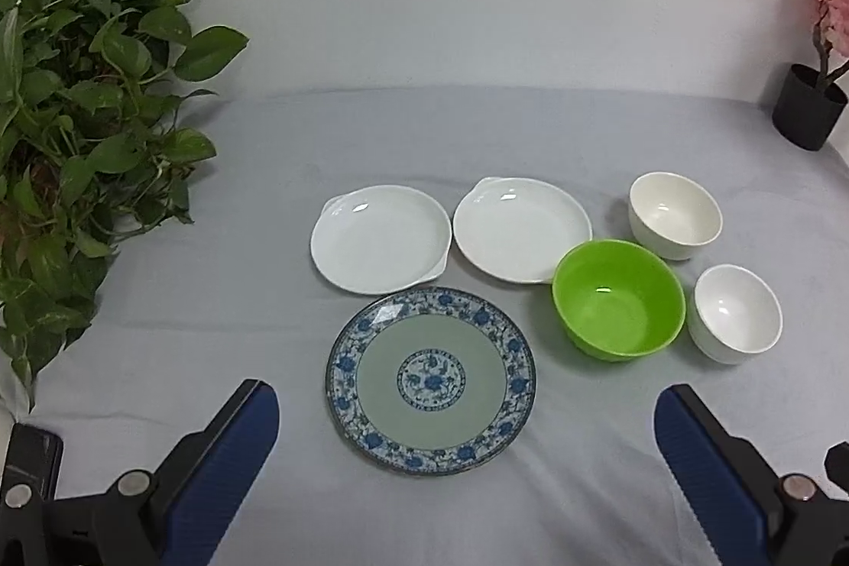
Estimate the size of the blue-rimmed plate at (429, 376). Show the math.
True size ≈ 18.1 cm
Edges: (326, 380), (535, 380)
Size in pixels = 535 − 326 = 209 px
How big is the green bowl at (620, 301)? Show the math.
True size ≈ 11.9 cm
Edges: (599, 239), (638, 357)
Size in pixels = √((638 − 599)² + (357 − 239)²) = 124 px
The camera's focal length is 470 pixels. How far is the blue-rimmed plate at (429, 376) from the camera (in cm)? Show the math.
Depth = focal length × true size / size in pixels = 470 × 18.1 / 209 = 40.7 cm
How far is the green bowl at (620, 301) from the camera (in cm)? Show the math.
Depth = focal length × true size / size in pixels = 470 × 11.9 / 124 = 45.1 cm
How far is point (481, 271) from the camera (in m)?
0.478
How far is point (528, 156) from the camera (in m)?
0.595
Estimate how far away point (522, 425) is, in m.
0.364
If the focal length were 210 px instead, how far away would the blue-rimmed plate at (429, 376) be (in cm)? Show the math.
Depth = focal length × true size / size in pixels = 210 × 18.1 / 209 = 18.2 cm
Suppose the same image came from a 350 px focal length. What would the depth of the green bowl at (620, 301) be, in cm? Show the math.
Depth = focal length × true size / size in pixels = 350 × 11.9 / 124 = 33.6 cm
